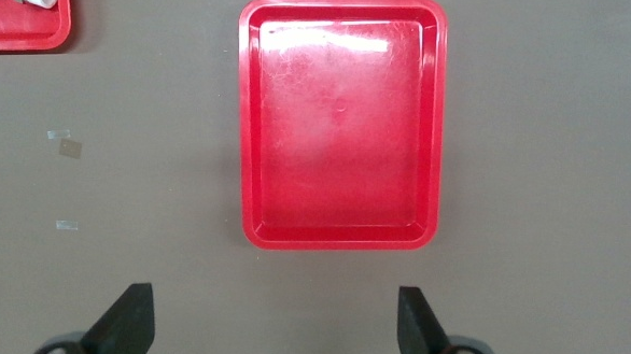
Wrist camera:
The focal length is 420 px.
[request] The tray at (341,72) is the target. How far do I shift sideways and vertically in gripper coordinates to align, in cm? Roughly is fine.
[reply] 6cm right; 11cm up
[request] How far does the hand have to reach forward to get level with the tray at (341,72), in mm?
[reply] 412mm
